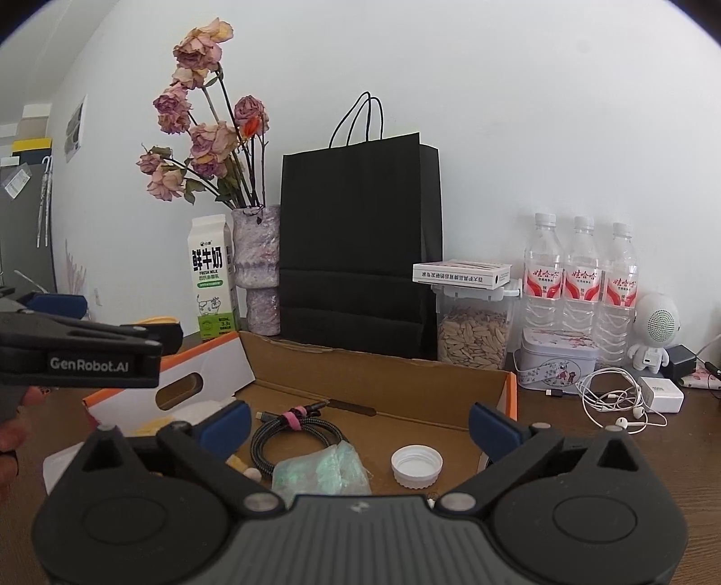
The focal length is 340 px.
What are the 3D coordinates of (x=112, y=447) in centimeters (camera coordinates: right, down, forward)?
(-6.5, 3.2, 6.6)

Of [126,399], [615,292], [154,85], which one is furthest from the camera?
[154,85]

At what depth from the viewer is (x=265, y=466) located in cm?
25.6

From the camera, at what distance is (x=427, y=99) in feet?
1.528

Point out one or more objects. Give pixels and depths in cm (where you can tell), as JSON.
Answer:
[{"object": "white cap", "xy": [416, 466], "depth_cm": 24.7}, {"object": "cardboard box", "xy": [379, 374], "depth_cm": 33.6}, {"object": "teal bag", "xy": [322, 470], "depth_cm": 18.9}, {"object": "coiled cable", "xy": [293, 434]}, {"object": "tabletop", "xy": [676, 457]}]

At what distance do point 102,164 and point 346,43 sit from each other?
4.155 ft

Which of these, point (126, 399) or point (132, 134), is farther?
point (132, 134)

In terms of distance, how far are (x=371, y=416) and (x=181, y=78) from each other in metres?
0.627

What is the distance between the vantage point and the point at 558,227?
1.396 feet

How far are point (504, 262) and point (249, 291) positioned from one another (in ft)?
1.483

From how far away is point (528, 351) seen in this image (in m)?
0.384

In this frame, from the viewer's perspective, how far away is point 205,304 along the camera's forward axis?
1.898 feet

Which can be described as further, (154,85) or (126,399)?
(154,85)

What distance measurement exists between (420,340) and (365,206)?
20.6 centimetres

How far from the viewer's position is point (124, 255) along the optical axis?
104.1 cm

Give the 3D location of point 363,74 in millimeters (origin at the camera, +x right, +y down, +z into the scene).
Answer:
(4, -467, 497)

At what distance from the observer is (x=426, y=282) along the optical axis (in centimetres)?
38.0

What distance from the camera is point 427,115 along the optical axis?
476 millimetres
